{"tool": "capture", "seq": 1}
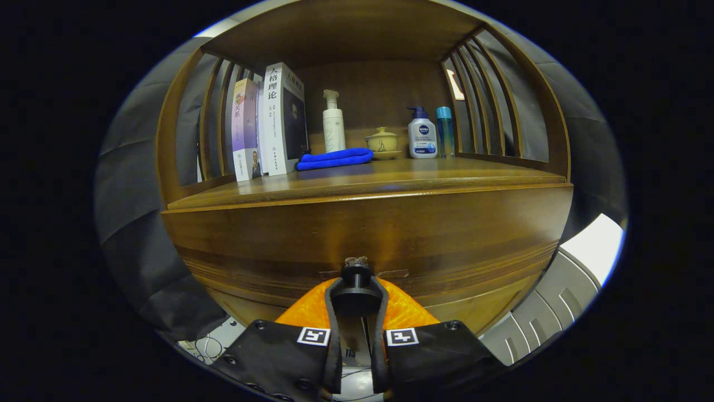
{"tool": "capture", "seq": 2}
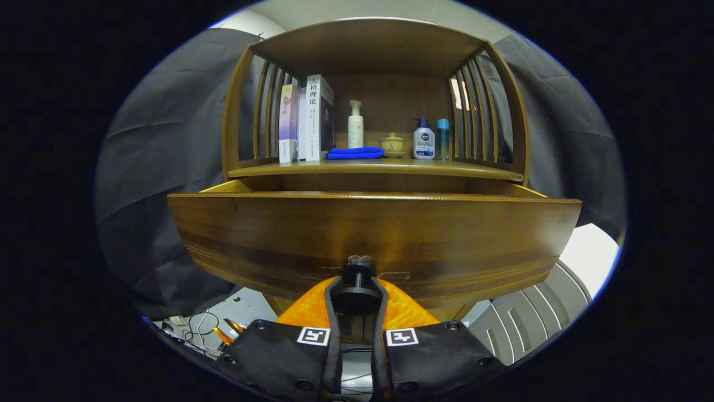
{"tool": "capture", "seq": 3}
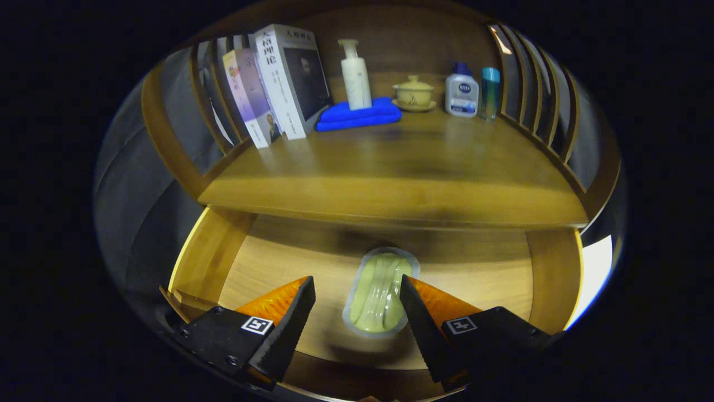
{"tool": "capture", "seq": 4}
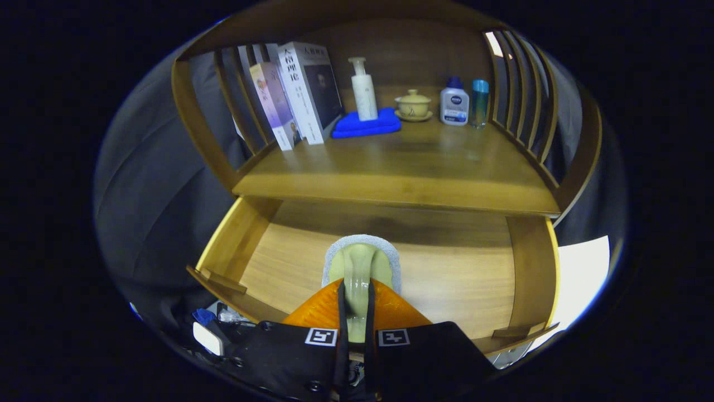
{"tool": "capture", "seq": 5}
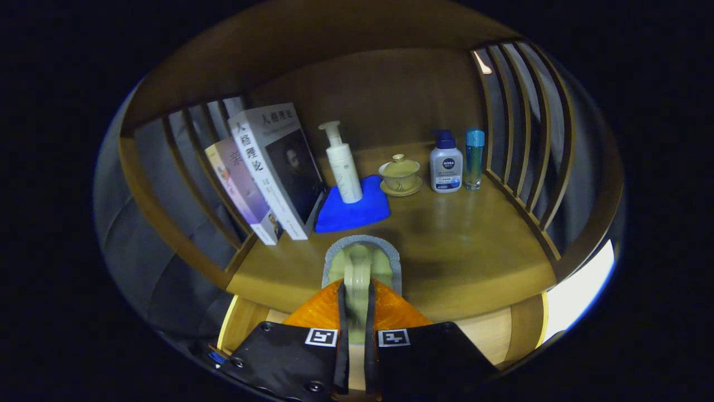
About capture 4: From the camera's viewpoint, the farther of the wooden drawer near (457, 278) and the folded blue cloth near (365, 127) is the folded blue cloth.
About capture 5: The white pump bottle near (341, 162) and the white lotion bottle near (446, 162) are 18.6 centimetres apart.
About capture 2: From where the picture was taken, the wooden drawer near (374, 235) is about 14.1 centimetres away.
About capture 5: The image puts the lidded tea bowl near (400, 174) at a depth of 31.9 centimetres.
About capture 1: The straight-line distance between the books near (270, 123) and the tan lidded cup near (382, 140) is 22.1 centimetres.
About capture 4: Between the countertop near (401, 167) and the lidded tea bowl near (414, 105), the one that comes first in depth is the countertop.
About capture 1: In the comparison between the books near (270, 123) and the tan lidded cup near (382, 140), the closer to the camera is the books.
